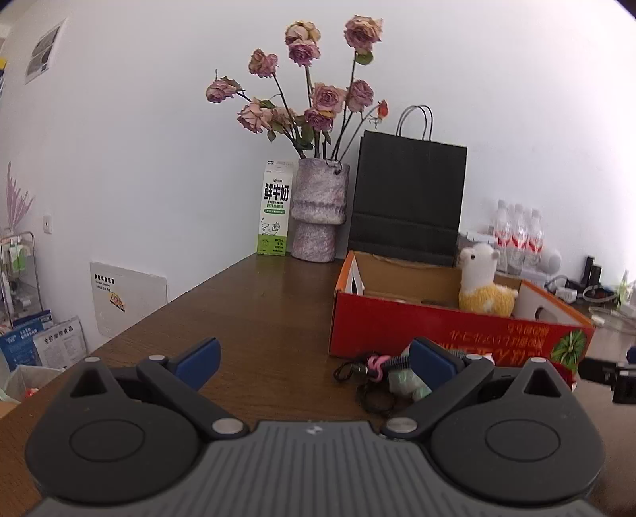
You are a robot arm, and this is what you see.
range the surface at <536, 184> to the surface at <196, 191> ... 102.7 cm
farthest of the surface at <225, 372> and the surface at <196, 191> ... the surface at <196, 191>
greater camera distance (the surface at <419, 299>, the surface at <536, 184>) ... the surface at <536, 184>
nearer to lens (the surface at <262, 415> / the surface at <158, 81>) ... the surface at <262, 415>
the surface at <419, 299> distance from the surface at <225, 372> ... 36.0 cm
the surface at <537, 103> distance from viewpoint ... 61.2 cm
